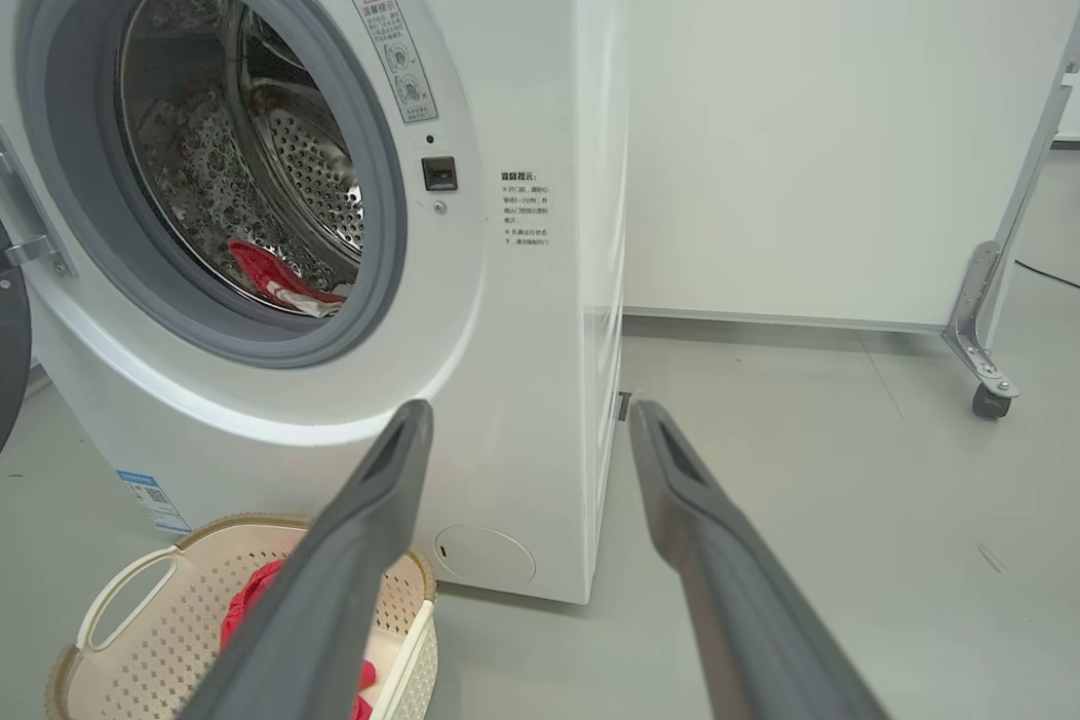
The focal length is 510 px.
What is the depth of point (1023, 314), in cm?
93.5
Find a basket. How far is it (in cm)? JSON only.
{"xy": [125, 679], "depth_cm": 40.2}
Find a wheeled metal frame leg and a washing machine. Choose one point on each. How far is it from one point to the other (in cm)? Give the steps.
Wheeled metal frame leg: at (997, 391), depth ~ 68.3 cm
Washing machine: at (276, 196), depth ~ 68.8 cm
Gap across the image ~ 103.2 cm
Depth gap = 68.8 - 68.3 = 0.5 cm
Distance = sqrt(gap across the image**2 + depth gap**2) = sqrt(103.2**2 + 0.5**2) = 103.2 cm
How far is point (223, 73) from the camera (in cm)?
59.6
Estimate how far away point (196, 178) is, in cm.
57.8
